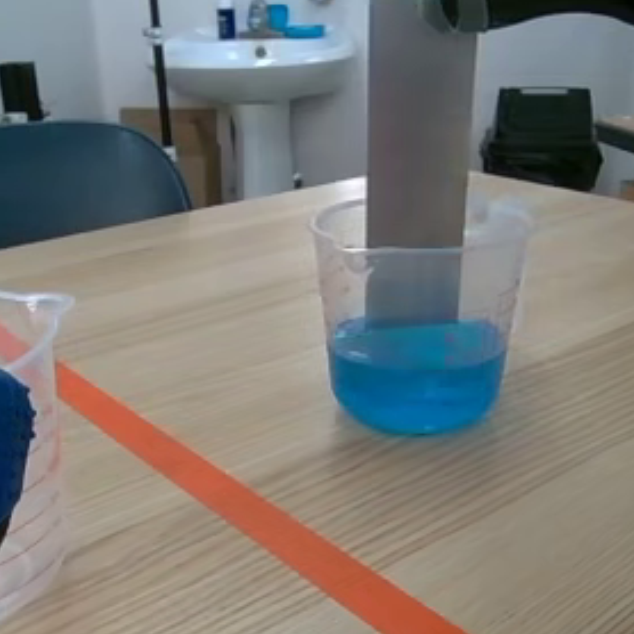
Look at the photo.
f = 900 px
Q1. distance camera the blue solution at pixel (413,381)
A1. 37.0 centimetres

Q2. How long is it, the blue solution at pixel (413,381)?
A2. 7.3 centimetres

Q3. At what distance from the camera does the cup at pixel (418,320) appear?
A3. 35.5 centimetres

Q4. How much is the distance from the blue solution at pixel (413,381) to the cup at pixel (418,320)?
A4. 2.8 centimetres

